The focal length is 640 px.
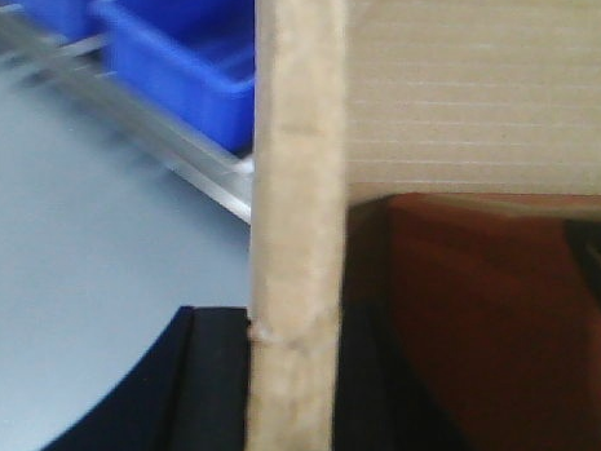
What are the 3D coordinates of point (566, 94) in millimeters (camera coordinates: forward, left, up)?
(264, -108, 54)

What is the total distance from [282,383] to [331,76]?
37 mm

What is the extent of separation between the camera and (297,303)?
0.08 metres

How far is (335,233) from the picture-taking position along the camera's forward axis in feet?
0.26

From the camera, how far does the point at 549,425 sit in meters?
0.12

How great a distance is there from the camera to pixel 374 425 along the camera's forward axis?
7.6 cm

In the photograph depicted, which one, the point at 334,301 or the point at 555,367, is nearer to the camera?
the point at 334,301

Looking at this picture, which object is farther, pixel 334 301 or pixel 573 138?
pixel 573 138

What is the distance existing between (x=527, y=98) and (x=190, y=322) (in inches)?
7.97

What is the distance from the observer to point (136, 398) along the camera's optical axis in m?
0.08

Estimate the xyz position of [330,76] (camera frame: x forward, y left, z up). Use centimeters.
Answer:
(7.6, -0.4, 1.8)

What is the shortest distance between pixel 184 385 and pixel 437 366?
0.361ft

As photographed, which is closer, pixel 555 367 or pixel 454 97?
pixel 555 367

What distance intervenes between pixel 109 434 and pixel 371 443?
0.03 metres

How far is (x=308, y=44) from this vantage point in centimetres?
7.6

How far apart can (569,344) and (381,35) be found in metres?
0.16

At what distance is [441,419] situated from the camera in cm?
7.9

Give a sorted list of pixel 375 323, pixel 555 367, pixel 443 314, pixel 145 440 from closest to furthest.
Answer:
pixel 145 440 < pixel 375 323 < pixel 555 367 < pixel 443 314

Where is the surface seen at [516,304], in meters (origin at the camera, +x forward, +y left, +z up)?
(0.122, -0.039, -0.014)

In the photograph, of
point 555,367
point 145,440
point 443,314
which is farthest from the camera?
point 443,314

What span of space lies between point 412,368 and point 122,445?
0.04 metres

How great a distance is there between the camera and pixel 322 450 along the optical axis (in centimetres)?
7.4

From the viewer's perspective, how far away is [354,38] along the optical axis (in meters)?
0.24
